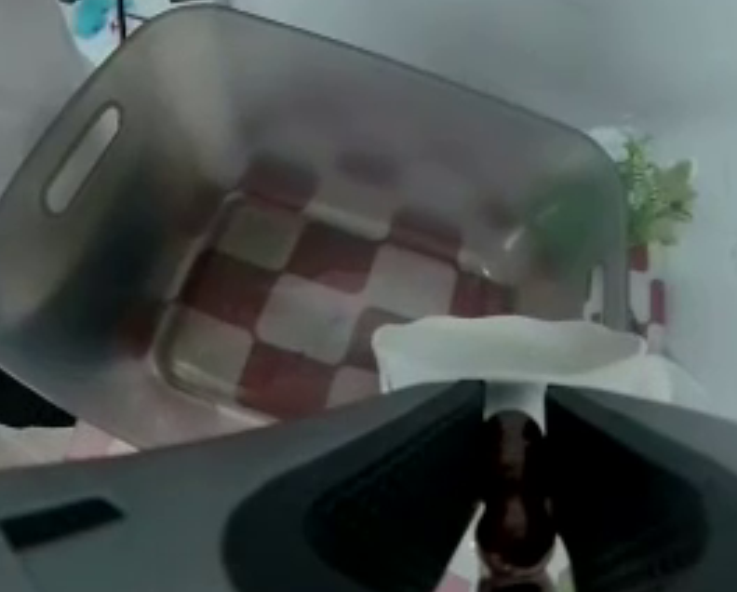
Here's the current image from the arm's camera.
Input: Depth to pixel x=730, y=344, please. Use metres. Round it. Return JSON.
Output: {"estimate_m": 0.35}
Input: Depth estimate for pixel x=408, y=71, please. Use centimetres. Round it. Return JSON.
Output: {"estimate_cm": 27}
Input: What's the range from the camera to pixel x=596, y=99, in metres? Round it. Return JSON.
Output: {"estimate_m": 0.63}
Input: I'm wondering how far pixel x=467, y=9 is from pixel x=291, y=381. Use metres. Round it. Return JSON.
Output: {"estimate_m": 0.61}
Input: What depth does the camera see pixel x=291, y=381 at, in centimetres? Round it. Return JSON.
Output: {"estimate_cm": 43}
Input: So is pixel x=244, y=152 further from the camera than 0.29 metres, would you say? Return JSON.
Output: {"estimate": true}
